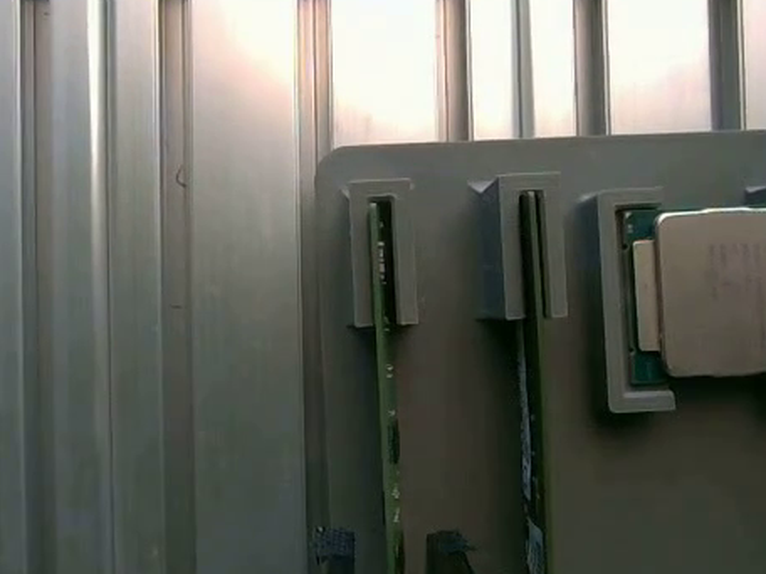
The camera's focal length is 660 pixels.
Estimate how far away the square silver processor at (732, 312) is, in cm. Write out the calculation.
Actual span ~ 4.3 cm
Endpoints: (726, 208), (736, 374)
Span in pixels = sqrt((736 - 726)**2 + (374 - 208)**2) = 166 px
Distance = focal length * actual span / span in pixels = 660 * 4.3 / 166 = 17.1 cm
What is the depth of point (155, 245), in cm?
18.6
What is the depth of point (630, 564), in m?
0.181
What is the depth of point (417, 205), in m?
0.182
